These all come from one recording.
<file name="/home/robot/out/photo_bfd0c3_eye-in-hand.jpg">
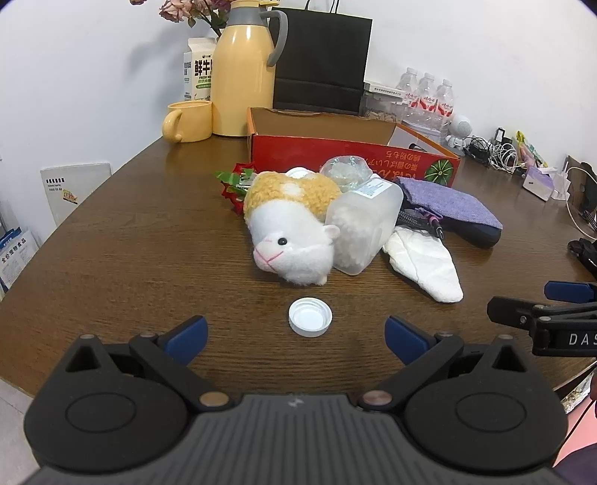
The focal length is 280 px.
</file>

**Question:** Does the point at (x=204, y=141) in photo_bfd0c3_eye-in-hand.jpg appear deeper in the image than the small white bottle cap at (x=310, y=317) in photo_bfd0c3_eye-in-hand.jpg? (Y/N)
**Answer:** Y

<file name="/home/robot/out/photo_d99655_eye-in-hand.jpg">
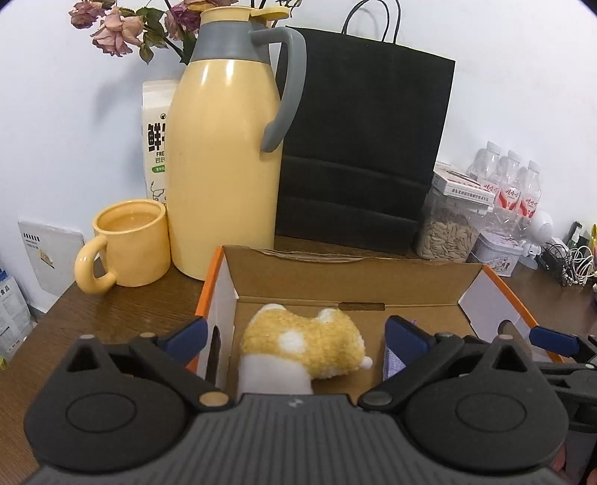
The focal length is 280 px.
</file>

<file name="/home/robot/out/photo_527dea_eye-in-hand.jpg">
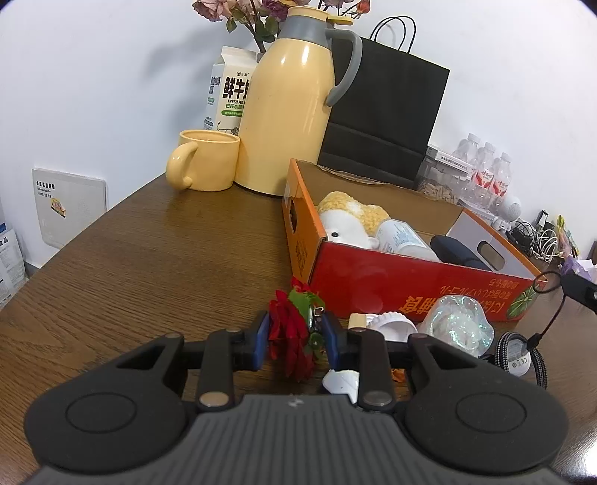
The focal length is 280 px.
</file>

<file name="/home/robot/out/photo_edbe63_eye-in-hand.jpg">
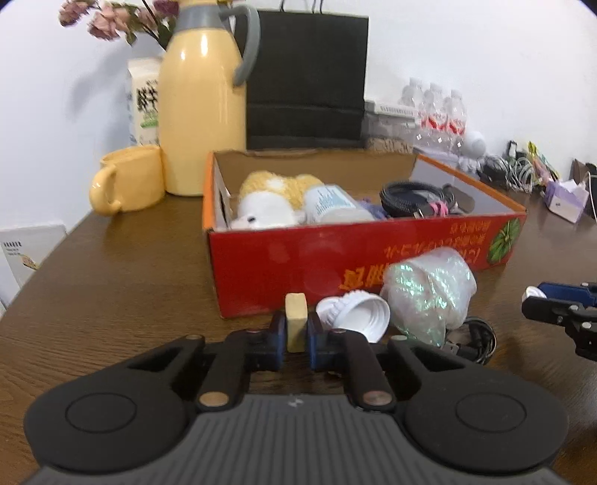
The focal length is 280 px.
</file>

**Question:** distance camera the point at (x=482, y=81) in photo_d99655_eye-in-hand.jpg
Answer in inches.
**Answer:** 14.8

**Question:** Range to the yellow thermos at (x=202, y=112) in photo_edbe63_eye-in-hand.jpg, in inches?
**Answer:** 12.9

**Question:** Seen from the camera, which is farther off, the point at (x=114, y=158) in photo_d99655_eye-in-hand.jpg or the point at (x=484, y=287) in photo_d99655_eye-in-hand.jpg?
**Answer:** point at (x=114, y=158) in photo_d99655_eye-in-hand.jpg

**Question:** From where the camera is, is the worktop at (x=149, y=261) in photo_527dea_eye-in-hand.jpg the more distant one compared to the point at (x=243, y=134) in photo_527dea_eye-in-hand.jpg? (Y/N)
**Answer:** N

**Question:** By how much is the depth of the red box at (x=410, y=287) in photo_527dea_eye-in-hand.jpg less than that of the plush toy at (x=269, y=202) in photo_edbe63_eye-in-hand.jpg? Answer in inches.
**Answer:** 1.3

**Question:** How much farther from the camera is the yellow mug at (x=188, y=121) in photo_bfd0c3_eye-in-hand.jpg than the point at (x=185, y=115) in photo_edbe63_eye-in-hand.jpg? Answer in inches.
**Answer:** 6.1

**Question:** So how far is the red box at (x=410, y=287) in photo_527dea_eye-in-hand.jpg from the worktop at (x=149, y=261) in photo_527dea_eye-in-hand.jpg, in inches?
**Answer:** 9.0

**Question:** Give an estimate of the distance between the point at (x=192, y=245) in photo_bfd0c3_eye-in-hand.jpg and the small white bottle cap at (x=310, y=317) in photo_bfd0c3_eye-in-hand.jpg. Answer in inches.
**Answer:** 5.3

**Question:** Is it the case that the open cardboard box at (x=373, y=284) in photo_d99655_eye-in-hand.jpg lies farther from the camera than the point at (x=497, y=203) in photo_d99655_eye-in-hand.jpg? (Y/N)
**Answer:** N

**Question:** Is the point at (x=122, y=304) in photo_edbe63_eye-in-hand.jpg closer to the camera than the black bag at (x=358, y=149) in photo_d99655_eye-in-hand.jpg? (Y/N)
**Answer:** Y

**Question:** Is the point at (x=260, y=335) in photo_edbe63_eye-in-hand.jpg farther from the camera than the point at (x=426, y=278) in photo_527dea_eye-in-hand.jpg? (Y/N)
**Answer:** N

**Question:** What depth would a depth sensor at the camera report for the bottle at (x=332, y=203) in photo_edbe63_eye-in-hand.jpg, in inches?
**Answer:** 8.1

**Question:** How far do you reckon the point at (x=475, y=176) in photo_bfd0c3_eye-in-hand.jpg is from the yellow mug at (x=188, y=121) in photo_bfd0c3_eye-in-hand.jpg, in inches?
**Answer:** 26.1

